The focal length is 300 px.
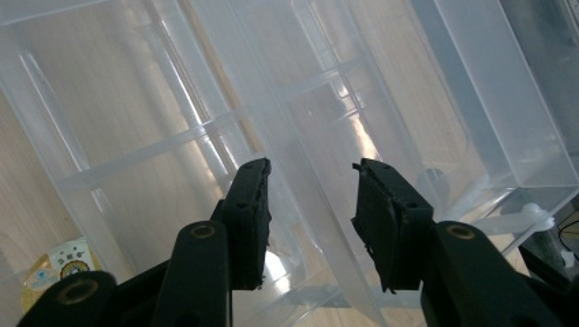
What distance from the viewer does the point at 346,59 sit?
32.8 centimetres

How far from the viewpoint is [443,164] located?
347mm

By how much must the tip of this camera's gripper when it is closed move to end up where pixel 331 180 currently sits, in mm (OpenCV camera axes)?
(35, 11, 194)

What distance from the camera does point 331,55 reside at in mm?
323

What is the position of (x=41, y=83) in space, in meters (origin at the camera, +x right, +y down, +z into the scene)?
(-0.201, -0.065, 0.239)

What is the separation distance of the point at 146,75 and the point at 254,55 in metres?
0.103

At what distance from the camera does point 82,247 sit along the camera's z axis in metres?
0.214

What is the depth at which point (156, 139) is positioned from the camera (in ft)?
0.854

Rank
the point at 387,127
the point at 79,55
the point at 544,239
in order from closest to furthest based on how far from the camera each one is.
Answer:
the point at 79,55 → the point at 387,127 → the point at 544,239

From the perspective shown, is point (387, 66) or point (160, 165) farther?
point (387, 66)

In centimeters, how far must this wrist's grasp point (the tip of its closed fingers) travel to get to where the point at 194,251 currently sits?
5.9

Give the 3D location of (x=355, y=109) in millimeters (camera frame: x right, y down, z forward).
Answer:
(73, -58, 324)

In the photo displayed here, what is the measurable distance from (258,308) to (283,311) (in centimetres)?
2.4

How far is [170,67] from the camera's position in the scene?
0.270 meters

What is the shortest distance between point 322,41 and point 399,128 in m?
0.130

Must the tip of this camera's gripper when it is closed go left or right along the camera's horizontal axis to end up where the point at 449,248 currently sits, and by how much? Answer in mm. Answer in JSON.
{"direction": "right", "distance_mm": 26}

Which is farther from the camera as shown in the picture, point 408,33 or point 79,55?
point 408,33

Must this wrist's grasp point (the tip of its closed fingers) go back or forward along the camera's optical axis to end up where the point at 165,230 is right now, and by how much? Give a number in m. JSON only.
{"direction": "forward", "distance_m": 0.142}

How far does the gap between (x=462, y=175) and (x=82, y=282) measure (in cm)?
38.7

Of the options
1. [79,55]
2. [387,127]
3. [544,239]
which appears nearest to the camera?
[79,55]

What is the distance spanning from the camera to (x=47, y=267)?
0.678 feet

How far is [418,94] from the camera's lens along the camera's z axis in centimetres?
35.1

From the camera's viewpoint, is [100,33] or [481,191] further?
[481,191]

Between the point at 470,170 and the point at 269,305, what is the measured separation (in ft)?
0.922

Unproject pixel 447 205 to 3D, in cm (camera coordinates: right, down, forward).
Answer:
(18.3, 4.9, 34.1)

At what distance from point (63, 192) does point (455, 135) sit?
40.6 centimetres

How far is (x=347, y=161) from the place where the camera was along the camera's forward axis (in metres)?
0.313
